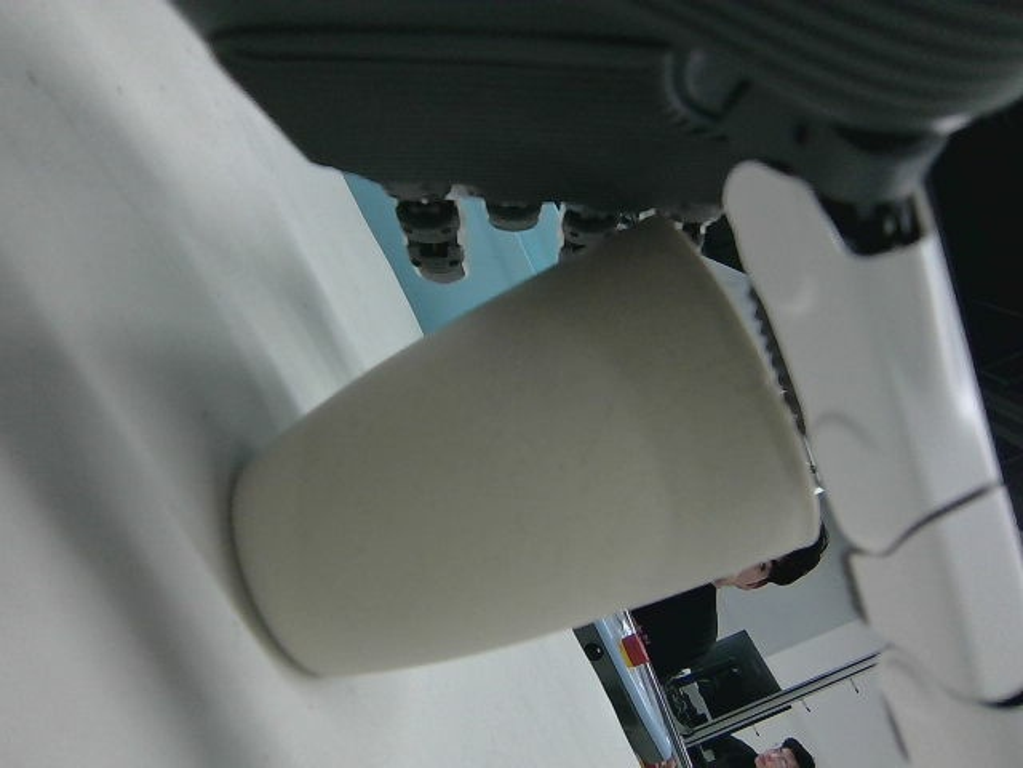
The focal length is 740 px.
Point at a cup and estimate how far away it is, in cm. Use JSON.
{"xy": [529, 464], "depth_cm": 10.2}
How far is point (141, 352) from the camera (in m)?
0.112
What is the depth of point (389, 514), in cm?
10.6
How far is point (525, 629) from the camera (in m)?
0.112
